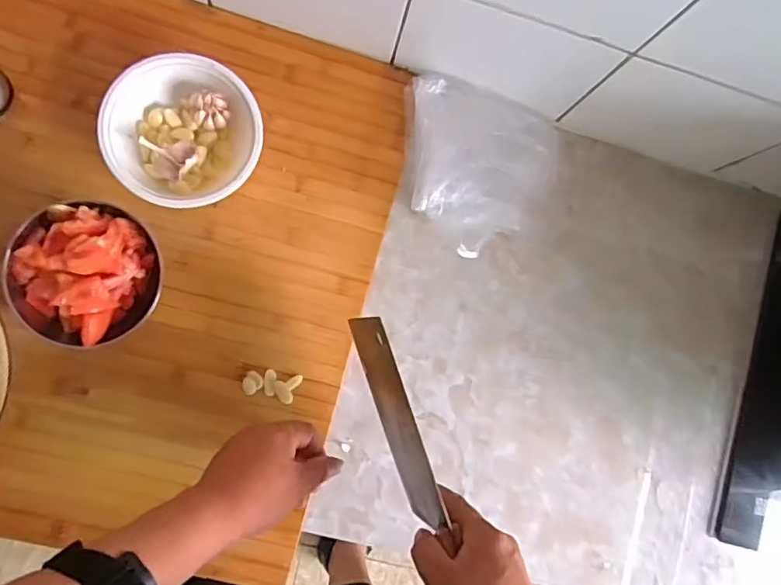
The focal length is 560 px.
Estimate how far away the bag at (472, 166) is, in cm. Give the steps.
Opposite edges: (467, 82), (469, 258)
True size ≈ 19.2 cm
Size in pixels = sqrt((469 - 467)^2 + (258 - 82)^2) = 176 px
Distance from the camera = focal length * true size / size in pixels = 560 * 19.2 / 176 = 61.1 cm
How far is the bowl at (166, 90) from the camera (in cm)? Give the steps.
Opposite edges: (95, 130), (263, 130)
True size ≈ 16.6 cm
Size in pixels = 263 - 95 = 168 px
Distance from the camera = focal length * true size / size in pixels = 560 * 16.6 / 168 = 55.3 cm
